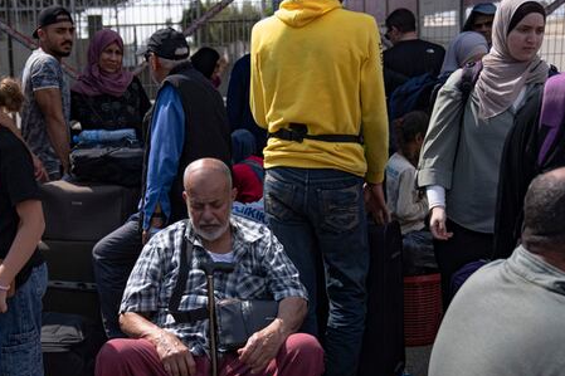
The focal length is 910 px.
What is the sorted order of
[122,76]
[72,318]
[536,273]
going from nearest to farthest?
[536,273] → [72,318] → [122,76]

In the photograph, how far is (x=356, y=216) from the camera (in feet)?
13.1

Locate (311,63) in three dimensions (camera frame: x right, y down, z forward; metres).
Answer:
(0.12, -0.52, 3.90)

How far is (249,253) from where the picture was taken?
12.4ft

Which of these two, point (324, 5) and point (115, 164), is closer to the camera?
point (324, 5)

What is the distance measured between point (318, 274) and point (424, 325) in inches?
28.8

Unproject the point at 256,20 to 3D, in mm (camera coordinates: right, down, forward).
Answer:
(-209, -1297, 7162)

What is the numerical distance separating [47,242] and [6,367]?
6.31ft

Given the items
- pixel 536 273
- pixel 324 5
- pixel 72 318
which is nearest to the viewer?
pixel 536 273

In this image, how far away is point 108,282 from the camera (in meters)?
4.72

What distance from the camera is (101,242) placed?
4.73 meters

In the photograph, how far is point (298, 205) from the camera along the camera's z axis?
3.96 meters

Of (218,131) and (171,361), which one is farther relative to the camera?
(218,131)

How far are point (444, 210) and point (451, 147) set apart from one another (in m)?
0.27

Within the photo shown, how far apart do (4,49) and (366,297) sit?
4048 mm

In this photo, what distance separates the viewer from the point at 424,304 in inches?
185

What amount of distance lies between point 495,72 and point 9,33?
4210 mm

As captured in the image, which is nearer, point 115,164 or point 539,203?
point 539,203

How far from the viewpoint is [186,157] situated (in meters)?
4.35

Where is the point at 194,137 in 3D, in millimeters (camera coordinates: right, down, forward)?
(-419, -239, 4337)

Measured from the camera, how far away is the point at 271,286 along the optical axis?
3.74 meters

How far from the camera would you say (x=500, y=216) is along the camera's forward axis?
3.28 metres

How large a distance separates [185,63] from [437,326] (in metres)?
1.83
